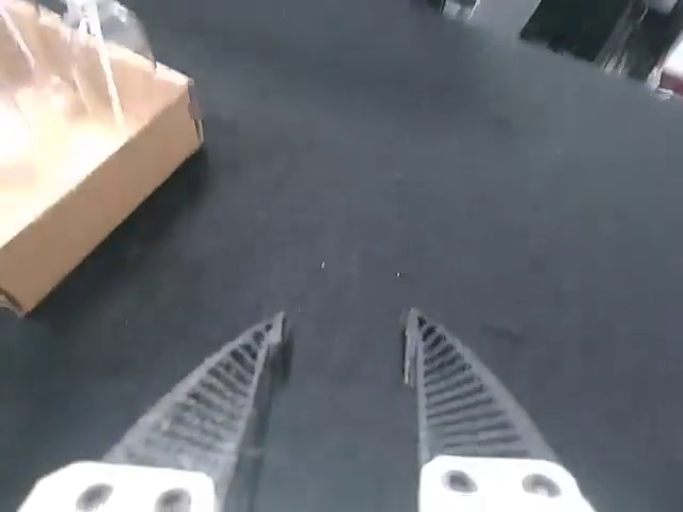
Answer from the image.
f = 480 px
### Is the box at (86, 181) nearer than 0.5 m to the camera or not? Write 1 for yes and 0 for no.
1

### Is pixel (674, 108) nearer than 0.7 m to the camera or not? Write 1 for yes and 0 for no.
1

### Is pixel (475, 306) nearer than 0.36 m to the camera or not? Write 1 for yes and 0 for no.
1

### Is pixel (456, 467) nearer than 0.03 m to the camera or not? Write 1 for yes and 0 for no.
0

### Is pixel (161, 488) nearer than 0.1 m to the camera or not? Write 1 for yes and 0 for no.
1

